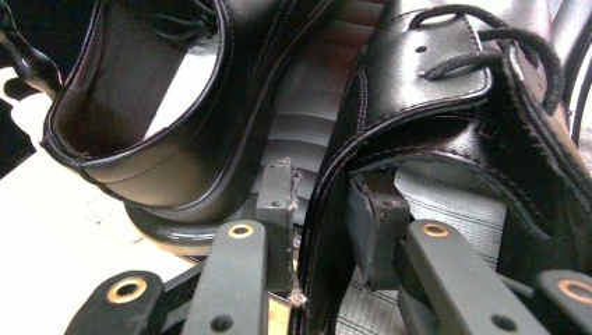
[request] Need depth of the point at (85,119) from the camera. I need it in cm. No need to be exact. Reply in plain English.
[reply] The point at (85,119) sits about 15cm away.
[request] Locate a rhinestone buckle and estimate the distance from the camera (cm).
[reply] I don't see the rhinestone buckle anywhere in the frame.
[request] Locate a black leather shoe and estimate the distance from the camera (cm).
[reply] (432,105), 8cm
